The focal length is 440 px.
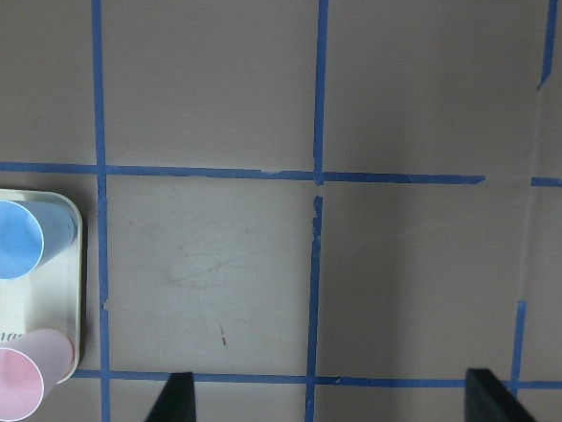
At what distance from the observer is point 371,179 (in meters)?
0.493

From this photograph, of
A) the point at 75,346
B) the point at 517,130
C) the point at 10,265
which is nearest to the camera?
the point at 10,265

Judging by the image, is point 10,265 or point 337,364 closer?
point 10,265

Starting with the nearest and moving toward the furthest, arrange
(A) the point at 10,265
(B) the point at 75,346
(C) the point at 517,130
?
(A) the point at 10,265 → (C) the point at 517,130 → (B) the point at 75,346

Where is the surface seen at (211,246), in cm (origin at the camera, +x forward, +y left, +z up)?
(50.5, 7.9, -4.0)

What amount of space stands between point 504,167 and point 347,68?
20.5 cm

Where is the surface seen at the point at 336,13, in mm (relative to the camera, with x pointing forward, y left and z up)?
(475, -59, 209)

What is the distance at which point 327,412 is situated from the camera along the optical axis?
0.522 m

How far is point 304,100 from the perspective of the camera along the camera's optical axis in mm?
485

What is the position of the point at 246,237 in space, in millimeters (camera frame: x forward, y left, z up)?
(503, 39, -30)

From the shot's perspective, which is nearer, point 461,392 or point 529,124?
point 529,124

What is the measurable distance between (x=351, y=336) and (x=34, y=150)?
1.355ft

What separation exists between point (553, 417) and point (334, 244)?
34.0cm

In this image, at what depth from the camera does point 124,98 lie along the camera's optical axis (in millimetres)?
490

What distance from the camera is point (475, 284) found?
19.77 inches

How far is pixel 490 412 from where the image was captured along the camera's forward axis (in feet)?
0.404

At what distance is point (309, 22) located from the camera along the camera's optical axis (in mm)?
477

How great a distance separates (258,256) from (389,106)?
22.0 cm

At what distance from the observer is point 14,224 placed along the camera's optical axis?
0.482 m

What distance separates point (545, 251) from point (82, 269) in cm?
52.7

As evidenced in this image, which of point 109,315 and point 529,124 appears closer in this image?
point 529,124

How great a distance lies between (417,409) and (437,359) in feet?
0.215

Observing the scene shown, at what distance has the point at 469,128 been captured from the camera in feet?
1.589
